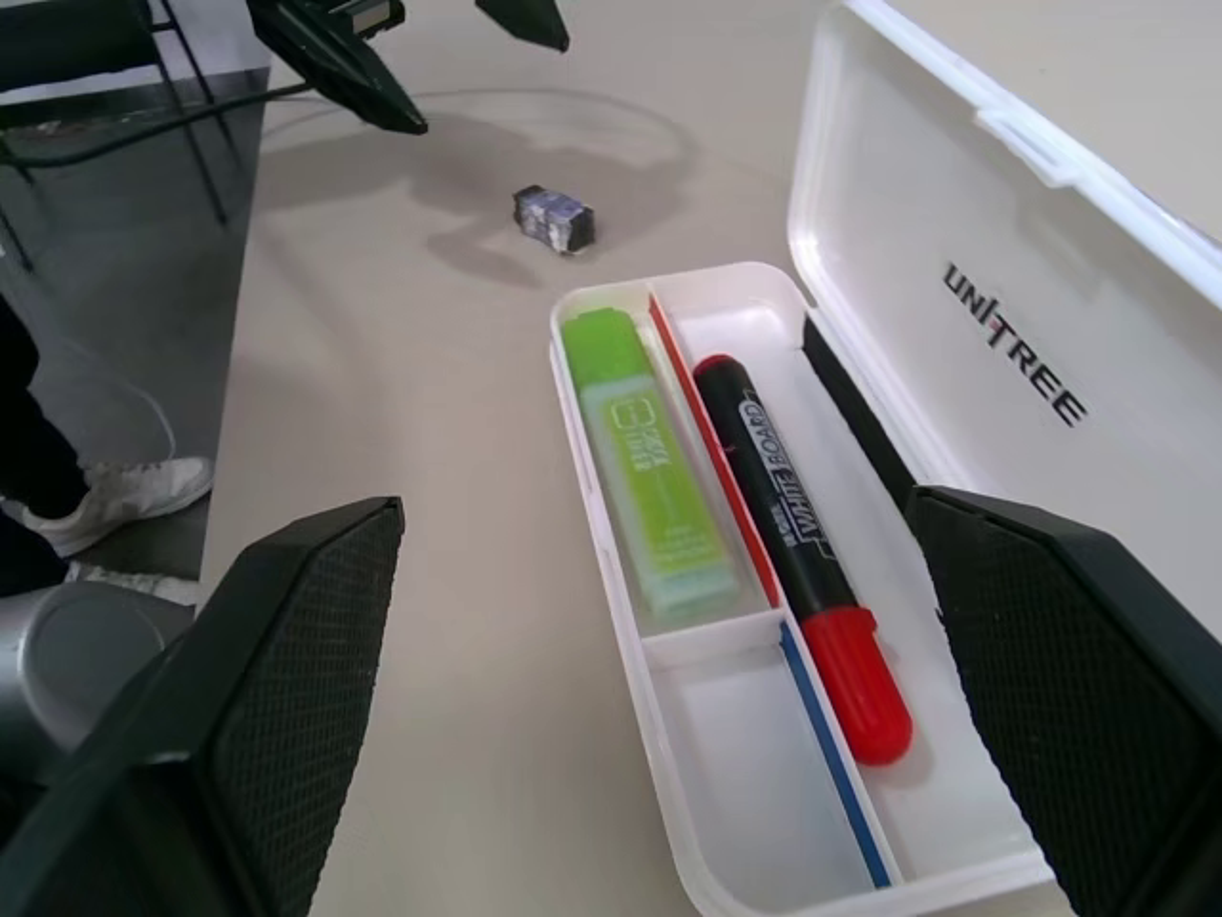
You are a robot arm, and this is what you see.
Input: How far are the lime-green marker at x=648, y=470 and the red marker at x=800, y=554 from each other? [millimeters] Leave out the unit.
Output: 48
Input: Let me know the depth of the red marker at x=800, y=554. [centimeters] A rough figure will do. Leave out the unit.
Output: 19
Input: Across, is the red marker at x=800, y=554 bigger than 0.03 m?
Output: No
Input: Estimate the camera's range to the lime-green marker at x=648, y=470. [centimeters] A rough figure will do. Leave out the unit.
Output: 21
